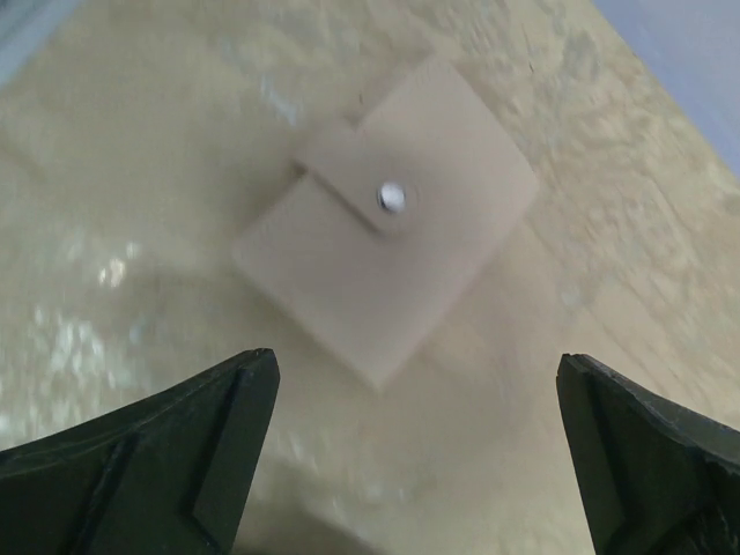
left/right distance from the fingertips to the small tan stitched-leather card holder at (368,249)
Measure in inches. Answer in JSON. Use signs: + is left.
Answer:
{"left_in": 0.9}
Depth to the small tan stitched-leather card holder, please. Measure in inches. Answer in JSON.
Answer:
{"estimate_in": 8.0}
